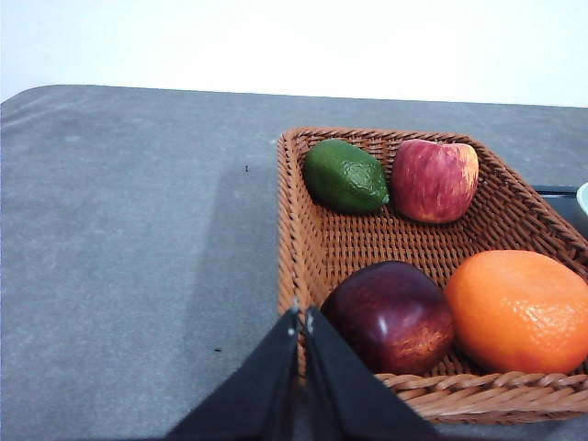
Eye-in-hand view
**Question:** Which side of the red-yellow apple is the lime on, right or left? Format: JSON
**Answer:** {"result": "left"}

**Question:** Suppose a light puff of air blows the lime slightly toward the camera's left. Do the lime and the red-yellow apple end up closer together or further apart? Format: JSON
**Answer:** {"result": "further apart"}

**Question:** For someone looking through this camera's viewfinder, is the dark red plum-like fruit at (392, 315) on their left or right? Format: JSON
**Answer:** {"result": "right"}

